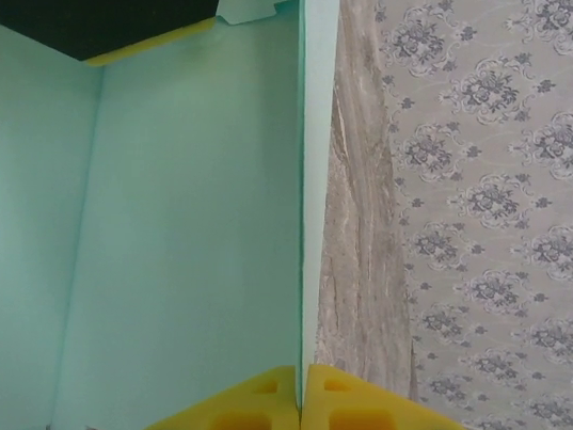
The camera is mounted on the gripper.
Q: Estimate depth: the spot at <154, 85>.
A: 16.5 cm
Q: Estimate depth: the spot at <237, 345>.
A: 14.2 cm
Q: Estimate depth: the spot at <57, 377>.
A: 17.6 cm
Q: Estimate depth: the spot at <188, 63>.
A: 15.9 cm
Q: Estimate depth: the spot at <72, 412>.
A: 17.2 cm
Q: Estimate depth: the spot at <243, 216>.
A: 14.8 cm
